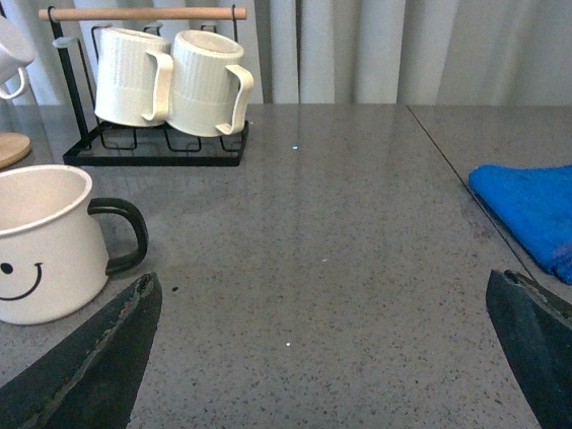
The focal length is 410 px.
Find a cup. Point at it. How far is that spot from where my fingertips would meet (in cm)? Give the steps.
Where the fingertips would meet: pixel (311, 281), depth ≈ 10.0 cm
Cup: pixel (24, 240), depth ≈ 24.8 cm
Ahead = object depth - fingertip depth = 24.8 - 10.0 = 14.8 cm
Right of the fingertips ≈ -16.5 cm
Down from the fingertips ≈ 0.9 cm
Straight-line distance = √(ahead² + right² + down²) = √(14.8² + (-16.5)² + 0.9²) = 22.2 cm
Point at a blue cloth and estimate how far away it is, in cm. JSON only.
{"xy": [548, 210], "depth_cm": 37.6}
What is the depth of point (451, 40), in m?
0.691
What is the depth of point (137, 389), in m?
0.087
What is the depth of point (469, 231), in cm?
38.3
